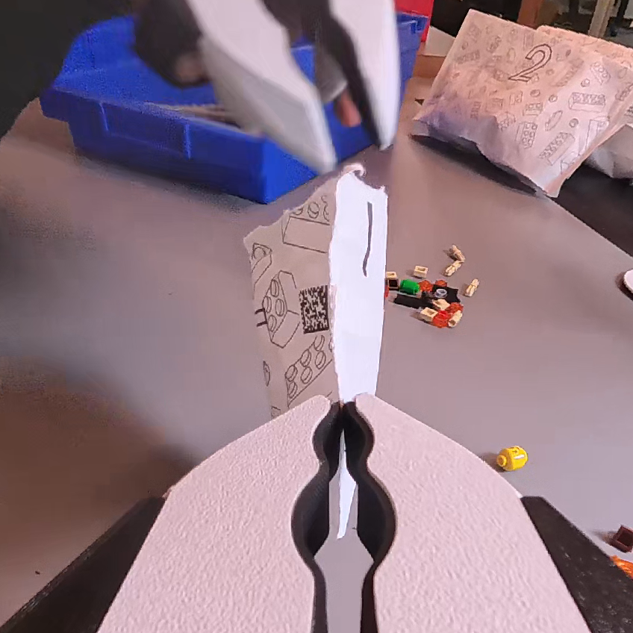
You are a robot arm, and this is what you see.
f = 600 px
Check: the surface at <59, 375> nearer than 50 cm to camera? yes
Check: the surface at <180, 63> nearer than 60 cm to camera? yes
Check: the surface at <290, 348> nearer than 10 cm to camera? no
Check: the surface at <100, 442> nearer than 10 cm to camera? no
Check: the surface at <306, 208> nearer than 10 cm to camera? no
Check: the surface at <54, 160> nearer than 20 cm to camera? no
